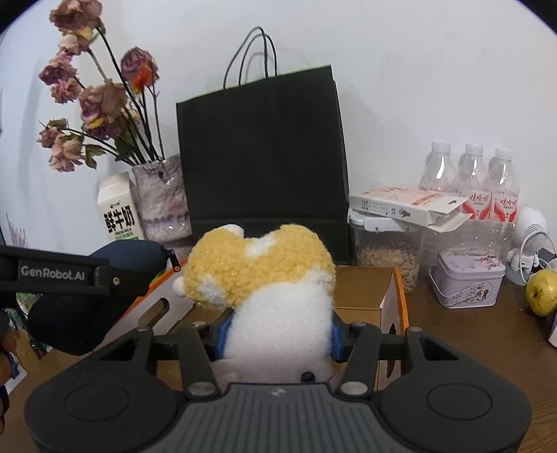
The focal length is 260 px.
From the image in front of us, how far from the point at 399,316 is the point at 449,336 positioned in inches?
4.28

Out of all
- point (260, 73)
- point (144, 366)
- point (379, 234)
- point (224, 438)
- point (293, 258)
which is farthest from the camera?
point (260, 73)

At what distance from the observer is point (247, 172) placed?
0.347 m

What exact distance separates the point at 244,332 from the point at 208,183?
1.043 feet

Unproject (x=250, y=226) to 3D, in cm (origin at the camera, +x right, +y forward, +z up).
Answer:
(-4.2, 38.0, 3.6)

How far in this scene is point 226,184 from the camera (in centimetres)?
36.5

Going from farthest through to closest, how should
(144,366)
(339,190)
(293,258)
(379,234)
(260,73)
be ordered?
(260,73)
(379,234)
(339,190)
(293,258)
(144,366)

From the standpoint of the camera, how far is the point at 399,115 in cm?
34.2

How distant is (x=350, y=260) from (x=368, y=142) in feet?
0.647

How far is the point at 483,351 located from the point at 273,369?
29.5cm

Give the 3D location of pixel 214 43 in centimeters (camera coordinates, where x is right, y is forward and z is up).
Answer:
(-12.4, 36.2, 39.5)

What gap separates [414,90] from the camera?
31.3cm

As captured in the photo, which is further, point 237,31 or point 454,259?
point 237,31

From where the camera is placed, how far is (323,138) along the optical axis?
287 millimetres

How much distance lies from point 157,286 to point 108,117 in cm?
26.8

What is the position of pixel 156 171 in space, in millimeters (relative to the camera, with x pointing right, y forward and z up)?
(-204, 379, 130)

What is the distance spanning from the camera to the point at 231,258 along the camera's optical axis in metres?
0.138

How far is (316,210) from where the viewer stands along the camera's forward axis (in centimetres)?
33.4

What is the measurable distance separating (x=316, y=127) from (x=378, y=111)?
0.503 feet

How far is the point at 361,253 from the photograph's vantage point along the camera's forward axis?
0.363m

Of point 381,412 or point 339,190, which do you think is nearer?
point 381,412

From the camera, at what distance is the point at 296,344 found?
0.319 ft

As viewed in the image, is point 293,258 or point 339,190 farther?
point 339,190
